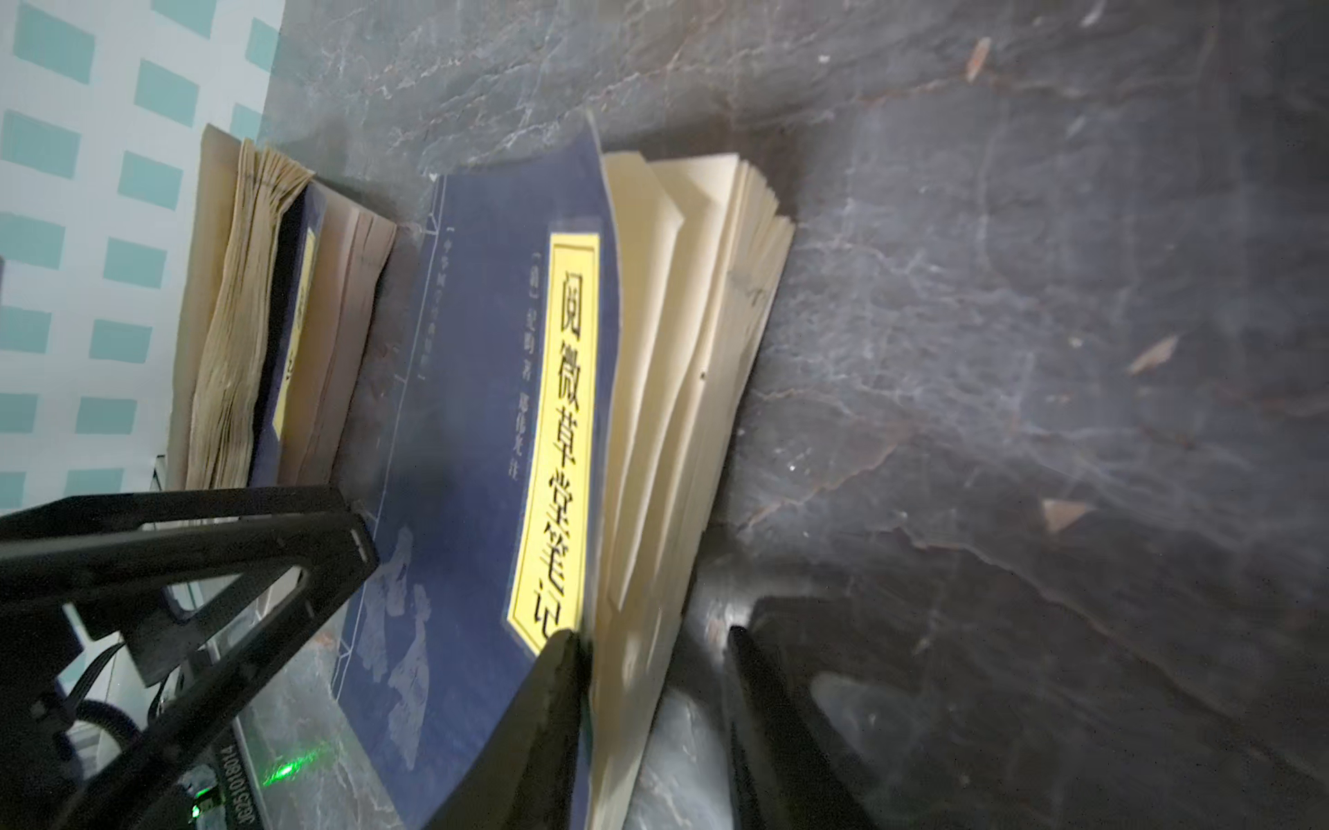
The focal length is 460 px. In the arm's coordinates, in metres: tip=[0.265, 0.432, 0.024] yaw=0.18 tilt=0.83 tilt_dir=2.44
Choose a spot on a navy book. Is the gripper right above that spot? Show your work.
Navy book: pixel (486, 523)
Going straight down, the gripper lands at: (648, 662)
Offset right in the image ≈ -0.051 m
Offset up in the image ≈ 0.023 m
Image right, in the arm's axes = (cos(yaw), sin(yaw)) = (cos(0.18), sin(0.18)) = (0.984, 0.179)
Image up, in the arm's axes = (-sin(yaw), cos(yaw)) = (-0.179, 0.984)
Move = offset right × image right + offset up × image up = -0.051 × (0.984, 0.179) + 0.023 × (-0.179, 0.984) = (-0.054, 0.014) m
Target = tip + move = (0.265, 0.432) + (-0.054, 0.014) = (0.211, 0.446) m
Distance to move = √((-0.054)² + 0.014²) = 0.056 m
Lined up (within 0.02 m)? 0.056 ≥ 0.02, so no
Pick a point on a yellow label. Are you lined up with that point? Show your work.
Yellow label: pixel (311, 240)
Going straight down, the gripper lands at: (648, 662)
Offset right in the image ≈ -0.168 m
Offset up in the image ≈ 0.127 m
Image right, in the arm's axes = (cos(yaw), sin(yaw)) = (cos(0.18), sin(0.18)) = (0.984, 0.179)
Image up, in the arm's axes = (-sin(yaw), cos(yaw)) = (-0.179, 0.984)
Move = offset right × image right + offset up × image up = -0.168 × (0.984, 0.179) + 0.127 × (-0.179, 0.984) = (-0.188, 0.095) m
Target = tip + move = (0.265, 0.432) + (-0.188, 0.095) = (0.077, 0.527) m
Distance to move = √((-0.188)² + 0.095²) = 0.211 m
Lined up (within 0.02 m)? 0.211 ≥ 0.02, so no
